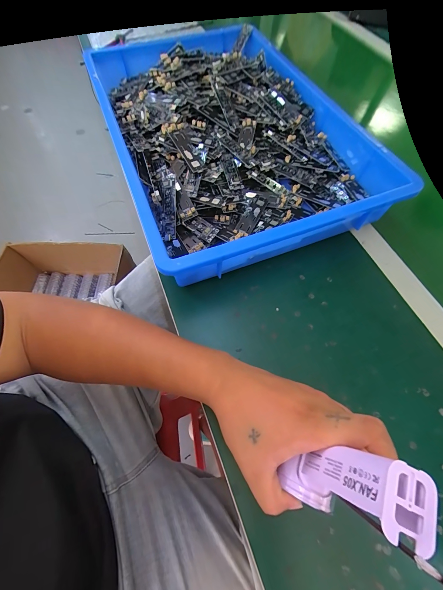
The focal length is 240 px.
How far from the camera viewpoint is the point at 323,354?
11.70 inches

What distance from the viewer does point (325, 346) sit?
11.85 inches

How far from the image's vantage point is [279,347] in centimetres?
29.9

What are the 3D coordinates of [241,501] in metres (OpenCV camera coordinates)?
(0.020, 0.202, 0.238)

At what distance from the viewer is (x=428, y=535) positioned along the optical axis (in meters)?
0.115

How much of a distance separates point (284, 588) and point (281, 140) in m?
0.565

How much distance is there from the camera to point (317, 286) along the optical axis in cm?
33.7

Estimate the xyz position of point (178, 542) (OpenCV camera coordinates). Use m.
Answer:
(-0.060, 0.346, 0.340)

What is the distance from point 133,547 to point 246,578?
0.168 meters

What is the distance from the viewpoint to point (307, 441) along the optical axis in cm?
18.6

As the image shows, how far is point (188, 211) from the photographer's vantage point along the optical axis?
346 millimetres

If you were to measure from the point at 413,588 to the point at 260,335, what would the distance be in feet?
0.825

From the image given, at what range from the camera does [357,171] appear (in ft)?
1.305

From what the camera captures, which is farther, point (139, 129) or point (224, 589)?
point (139, 129)

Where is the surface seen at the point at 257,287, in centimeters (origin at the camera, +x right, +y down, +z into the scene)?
(4.9, -1.1, 33.6)

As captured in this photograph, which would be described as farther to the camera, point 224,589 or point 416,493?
point 224,589

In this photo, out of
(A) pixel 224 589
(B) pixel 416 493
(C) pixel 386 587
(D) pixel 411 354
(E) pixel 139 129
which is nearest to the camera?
(B) pixel 416 493

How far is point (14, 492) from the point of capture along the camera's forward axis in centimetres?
23.0

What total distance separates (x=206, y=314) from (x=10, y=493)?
258mm

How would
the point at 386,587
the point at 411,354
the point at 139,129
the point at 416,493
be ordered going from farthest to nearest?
1. the point at 139,129
2. the point at 411,354
3. the point at 386,587
4. the point at 416,493

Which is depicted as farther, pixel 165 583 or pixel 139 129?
pixel 139 129

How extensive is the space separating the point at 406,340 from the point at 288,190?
0.896 ft

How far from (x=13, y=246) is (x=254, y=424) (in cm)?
98.9
